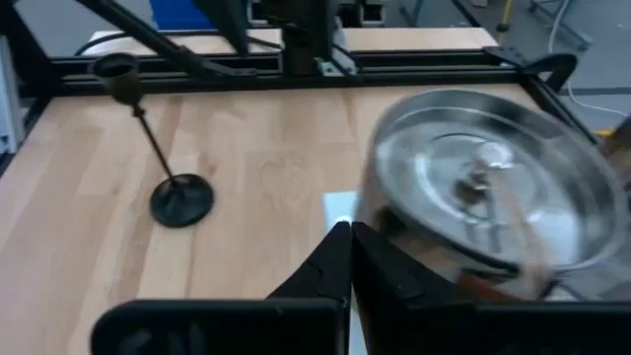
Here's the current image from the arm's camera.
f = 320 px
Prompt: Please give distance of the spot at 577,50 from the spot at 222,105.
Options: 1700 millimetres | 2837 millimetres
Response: 2837 millimetres

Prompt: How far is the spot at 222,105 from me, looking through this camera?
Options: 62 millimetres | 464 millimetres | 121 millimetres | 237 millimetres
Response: 464 millimetres

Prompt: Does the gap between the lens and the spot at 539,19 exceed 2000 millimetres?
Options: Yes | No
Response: Yes

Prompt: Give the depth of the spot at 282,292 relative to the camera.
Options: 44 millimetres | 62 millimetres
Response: 62 millimetres

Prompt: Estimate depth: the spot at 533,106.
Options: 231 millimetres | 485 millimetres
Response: 485 millimetres

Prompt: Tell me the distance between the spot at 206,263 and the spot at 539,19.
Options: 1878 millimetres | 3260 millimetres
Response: 3260 millimetres

